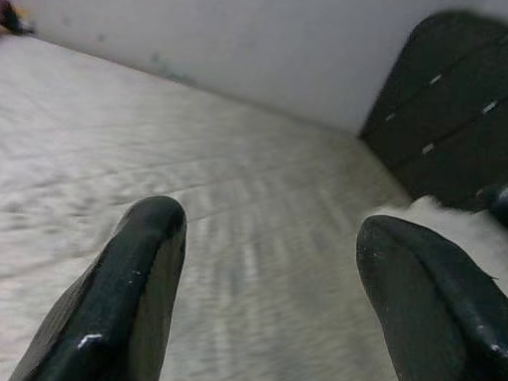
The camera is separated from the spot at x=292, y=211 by 37.0in.
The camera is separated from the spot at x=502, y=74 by 41.0in.
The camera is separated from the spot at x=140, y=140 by 38.3in.
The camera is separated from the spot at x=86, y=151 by 33.3in.
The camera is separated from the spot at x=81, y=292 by 2.5in.
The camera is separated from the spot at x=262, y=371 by 21.1in.
